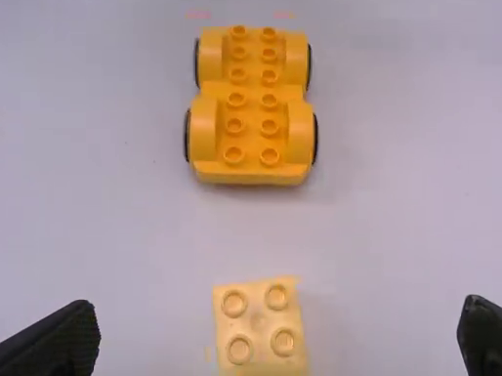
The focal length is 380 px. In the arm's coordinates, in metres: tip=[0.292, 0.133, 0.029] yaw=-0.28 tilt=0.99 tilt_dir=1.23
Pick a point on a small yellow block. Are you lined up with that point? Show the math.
Small yellow block: at (262, 332)
Going straight down, the gripper lands at: (265, 345)
Offset right in the image ≈ -0.001 m
Offset up in the image ≈ 0.005 m
Image right, in the arm's axes = (cos(yaw), sin(yaw)) = (cos(-0.28), sin(-0.28)) = (0.961, -0.276)
Image up, in the arm's axes = (-sin(yaw), cos(yaw)) = (0.276, 0.961)
Move = offset right · image right + offset up · image up = -0.001 · (0.961, -0.276) + 0.005 · (0.276, 0.961) = (0.000, 0.005) m
New position = tip + move = (0.292, 0.133) + (0.000, 0.005) = (0.292, 0.138) m
Distance to move = √(0.000² + 0.005²) = 0.005 m
Lined up (within 0.02 m)? 0.005 < 0.02, so yes
